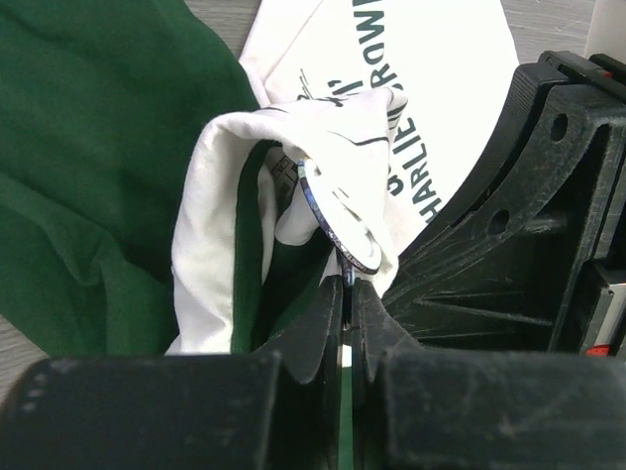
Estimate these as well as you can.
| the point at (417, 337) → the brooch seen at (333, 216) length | 0.07 metres. |
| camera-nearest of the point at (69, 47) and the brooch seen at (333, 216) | The brooch seen at (333, 216). |
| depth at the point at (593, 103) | 0.10 metres. |
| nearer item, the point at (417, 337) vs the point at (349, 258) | The point at (349, 258). |
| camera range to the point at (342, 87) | 0.30 metres. |
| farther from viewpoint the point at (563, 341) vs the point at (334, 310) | The point at (563, 341). |
